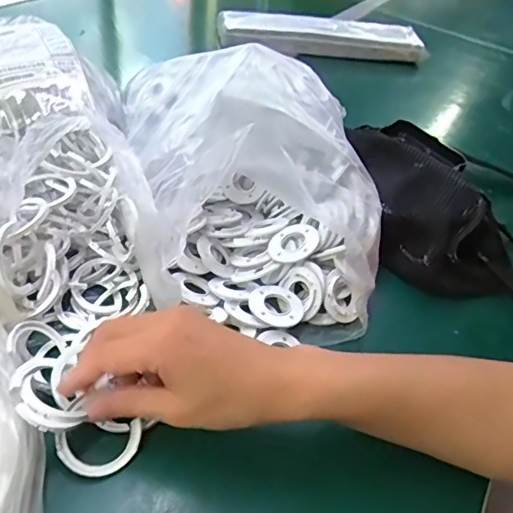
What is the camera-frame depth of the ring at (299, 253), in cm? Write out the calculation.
Edge pixels: (268, 243), (319, 243)
Actual size across the line of sight ~ 4.4 cm
Size in the image = 319 - 268 = 51 px
Focal length ~ 510 px
Distance from the camera = focal length * actual size / size in the image = 510 * 4.4 / 51 = 44.0 cm
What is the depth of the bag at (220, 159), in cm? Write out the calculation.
Edge pixels: (252, 43), (250, 335)
Actual size across the line of sight ~ 27.9 cm
Size in the image = sqrt((252 - 250)**2 + (335 - 43)**2) = 292 px
Distance from the camera = focal length * actual size / size in the image = 510 * 27.9 / 292 = 48.7 cm
